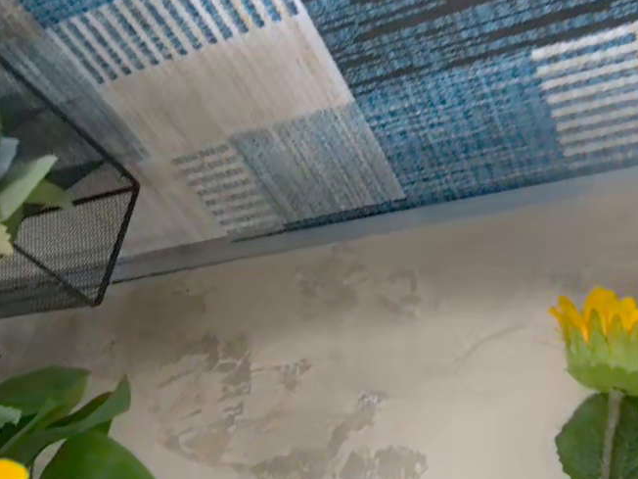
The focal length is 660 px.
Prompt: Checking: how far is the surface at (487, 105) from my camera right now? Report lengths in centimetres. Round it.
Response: Roughly 50 centimetres.

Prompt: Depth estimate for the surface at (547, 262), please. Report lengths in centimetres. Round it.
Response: Roughly 48 centimetres.

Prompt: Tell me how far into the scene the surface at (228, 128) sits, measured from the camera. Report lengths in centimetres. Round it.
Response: Roughly 57 centimetres.

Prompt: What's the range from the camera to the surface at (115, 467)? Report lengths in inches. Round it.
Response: Roughly 11 inches.

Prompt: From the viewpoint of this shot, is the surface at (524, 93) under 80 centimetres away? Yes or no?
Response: Yes.

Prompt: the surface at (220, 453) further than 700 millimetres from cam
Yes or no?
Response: No.

